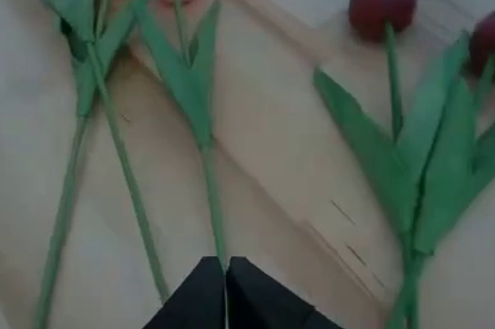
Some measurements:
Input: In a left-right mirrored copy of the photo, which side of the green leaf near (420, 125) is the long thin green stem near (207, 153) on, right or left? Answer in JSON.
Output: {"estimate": "right"}
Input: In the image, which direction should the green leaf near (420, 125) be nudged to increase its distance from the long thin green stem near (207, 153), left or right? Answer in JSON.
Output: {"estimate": "right"}
